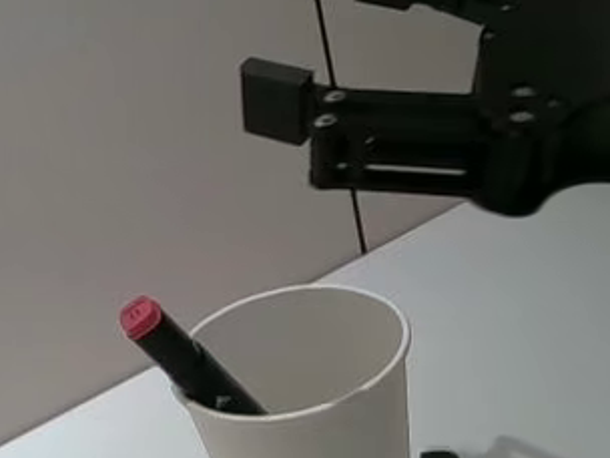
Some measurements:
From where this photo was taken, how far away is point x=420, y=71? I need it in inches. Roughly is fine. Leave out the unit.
23
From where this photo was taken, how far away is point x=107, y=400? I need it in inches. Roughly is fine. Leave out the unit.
19
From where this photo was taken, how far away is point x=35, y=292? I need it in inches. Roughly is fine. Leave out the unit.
17
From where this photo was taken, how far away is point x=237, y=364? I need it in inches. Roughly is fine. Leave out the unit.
12
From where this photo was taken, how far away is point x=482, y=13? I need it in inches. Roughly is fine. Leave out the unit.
10
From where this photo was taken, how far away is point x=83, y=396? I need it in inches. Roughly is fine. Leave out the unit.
19
